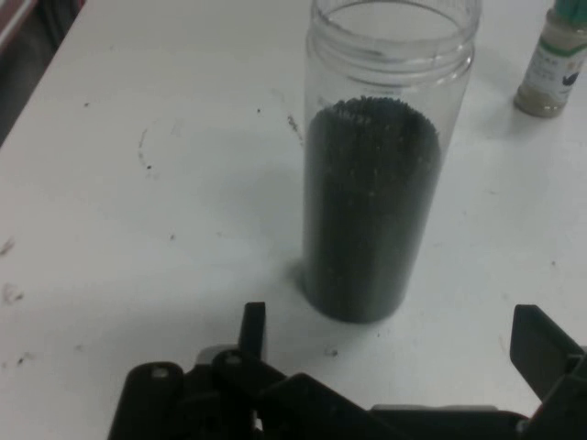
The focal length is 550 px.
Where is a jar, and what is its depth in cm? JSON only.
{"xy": [388, 63], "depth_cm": 19.0}
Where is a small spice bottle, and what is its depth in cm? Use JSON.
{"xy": [559, 55], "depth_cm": 40.0}
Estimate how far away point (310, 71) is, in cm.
21.4
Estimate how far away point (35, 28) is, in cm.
88.3
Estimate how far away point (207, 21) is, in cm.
53.5
